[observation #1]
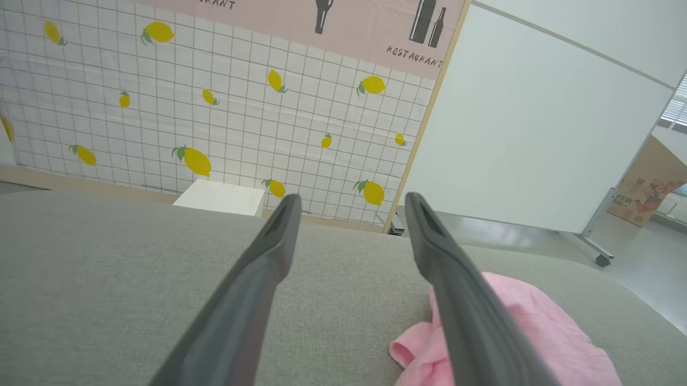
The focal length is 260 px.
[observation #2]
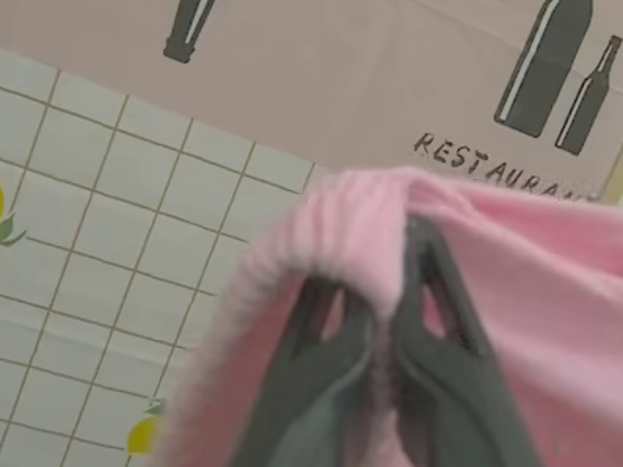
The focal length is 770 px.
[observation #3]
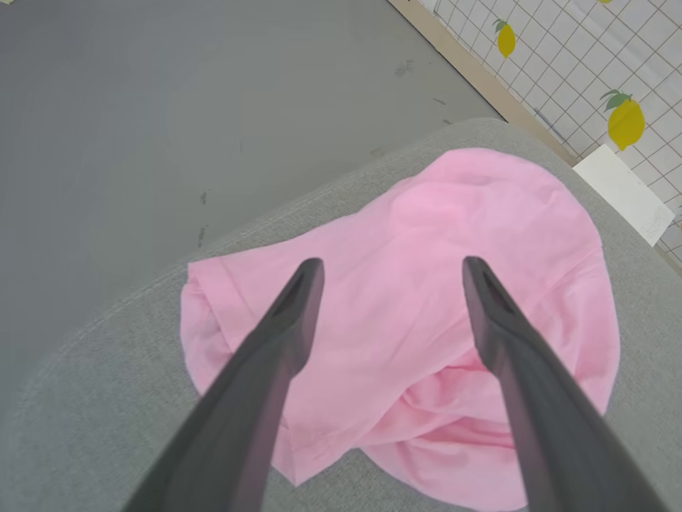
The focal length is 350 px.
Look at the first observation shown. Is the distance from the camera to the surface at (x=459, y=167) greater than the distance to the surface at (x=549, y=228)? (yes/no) no
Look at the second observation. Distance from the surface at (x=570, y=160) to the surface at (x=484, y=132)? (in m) Approximately 0.085 m.
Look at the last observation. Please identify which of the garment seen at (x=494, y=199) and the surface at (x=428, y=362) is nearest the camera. The surface at (x=428, y=362) is closer to the camera.
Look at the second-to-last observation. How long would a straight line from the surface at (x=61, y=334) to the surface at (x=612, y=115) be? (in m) Close to 0.485 m.
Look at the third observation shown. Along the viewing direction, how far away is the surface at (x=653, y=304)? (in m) Looks like 0.275 m.
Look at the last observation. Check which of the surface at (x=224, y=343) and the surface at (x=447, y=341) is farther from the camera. The surface at (x=224, y=343), I'd say.
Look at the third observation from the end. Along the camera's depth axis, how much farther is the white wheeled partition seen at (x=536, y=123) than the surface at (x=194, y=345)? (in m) I'd say 0.971 m.
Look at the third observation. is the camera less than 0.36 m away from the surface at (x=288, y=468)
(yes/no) yes
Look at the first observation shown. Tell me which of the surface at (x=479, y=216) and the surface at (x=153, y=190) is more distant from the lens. The surface at (x=479, y=216) is farther.
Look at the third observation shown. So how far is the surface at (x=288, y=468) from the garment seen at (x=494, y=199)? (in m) Estimated: 0.213 m.
